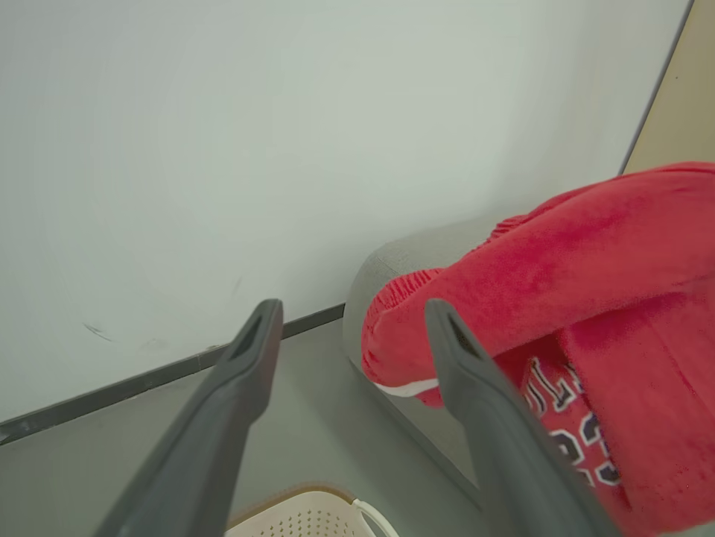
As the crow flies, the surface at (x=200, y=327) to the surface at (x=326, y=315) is 33.5 centimeters.
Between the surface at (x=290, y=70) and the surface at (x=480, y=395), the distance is 71.0 centimeters.
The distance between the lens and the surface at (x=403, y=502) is 60.7 centimeters.
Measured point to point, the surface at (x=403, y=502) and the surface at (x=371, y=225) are 62.2 centimeters apart.
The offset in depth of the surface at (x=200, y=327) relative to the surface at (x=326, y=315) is -21.5 centimeters.
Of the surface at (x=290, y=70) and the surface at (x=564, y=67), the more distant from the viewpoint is the surface at (x=564, y=67).
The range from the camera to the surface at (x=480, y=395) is 7.1 centimeters.
